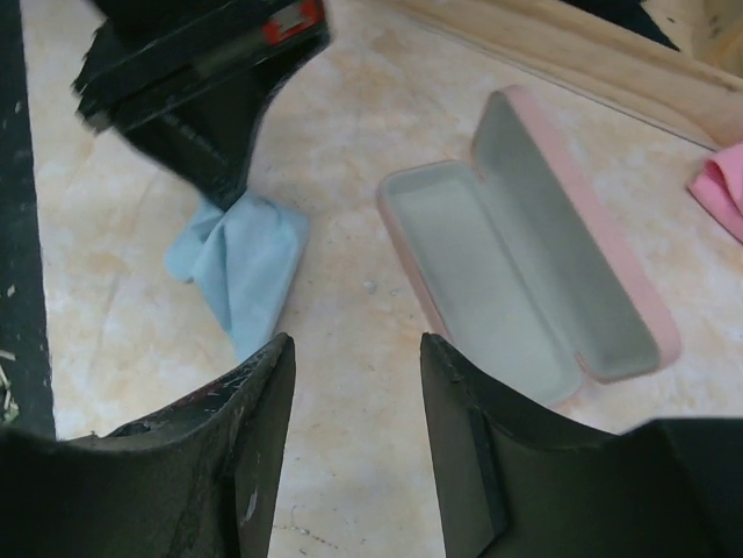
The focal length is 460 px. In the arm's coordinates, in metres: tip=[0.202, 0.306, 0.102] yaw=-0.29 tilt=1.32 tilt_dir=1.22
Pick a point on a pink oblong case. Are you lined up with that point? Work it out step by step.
Pink oblong case: pixel (523, 270)
Where the gripper would land, going straight down: (316, 399)
Gap right in the image ≈ 0.127 m
Gap up in the image ≈ 0.086 m
Image right, in the arm's axes = (cos(yaw), sin(yaw)) = (cos(-0.29), sin(-0.29)) = (0.958, -0.286)
Image up, in the arm's axes = (-sin(yaw), cos(yaw)) = (0.286, 0.958)
Move = gap right · image right + gap up · image up = 0.127 · (0.958, -0.286) + 0.086 · (0.286, 0.958) = (0.146, 0.046) m
New position = tip + move = (0.202, 0.306) + (0.146, 0.046) = (0.348, 0.352) m
Length of the move = √(0.146² + 0.046²) = 0.153 m
Lined up (within 0.02 m)? 0.153 ≥ 0.02, so no
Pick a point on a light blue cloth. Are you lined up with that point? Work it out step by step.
Light blue cloth: pixel (240, 255)
Where the gripper would land, going straight down: (316, 399)
Gap right in the image ≈ -0.046 m
Gap up in the image ≈ 0.071 m
Image right, in the arm's axes = (cos(yaw), sin(yaw)) = (cos(-0.29), sin(-0.29)) = (0.958, -0.286)
Image up, in the arm's axes = (-sin(yaw), cos(yaw)) = (0.286, 0.958)
Move = gap right · image right + gap up · image up = -0.046 · (0.958, -0.286) + 0.071 · (0.286, 0.958) = (-0.024, 0.081) m
New position = tip + move = (0.202, 0.306) + (-0.024, 0.081) = (0.178, 0.387) m
Length of the move = √((-0.024)² + 0.081²) = 0.084 m
Lined up (within 0.02 m)? 0.084 ≥ 0.02, so no
